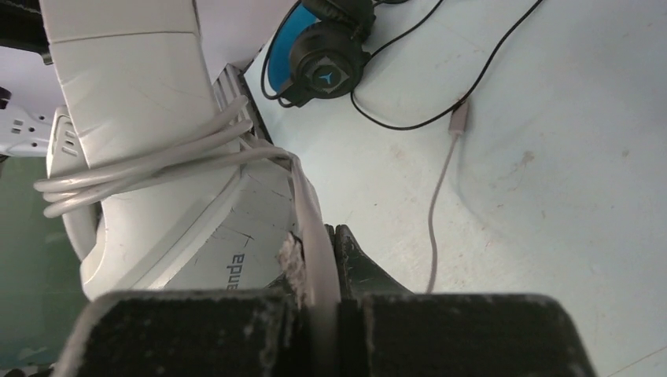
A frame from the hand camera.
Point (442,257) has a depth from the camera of 35.5cm.
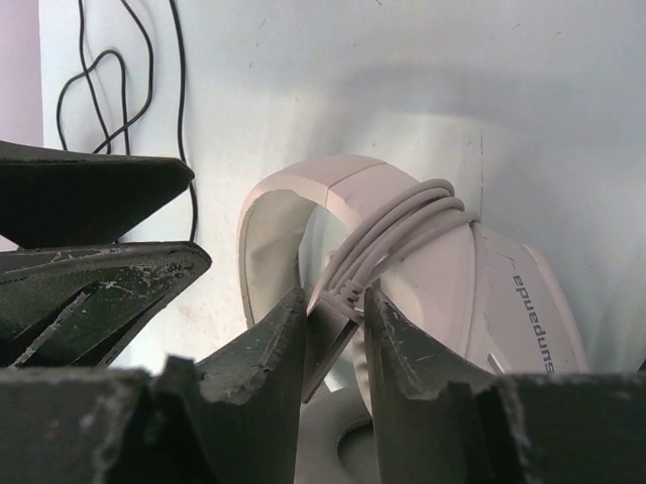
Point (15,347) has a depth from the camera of 14.2cm.
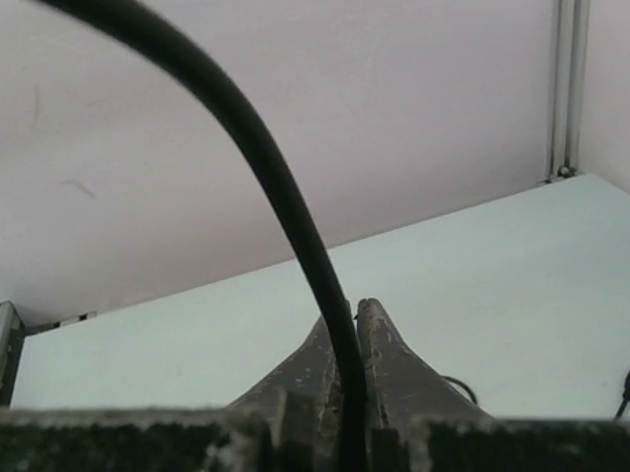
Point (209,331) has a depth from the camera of 59.9cm.
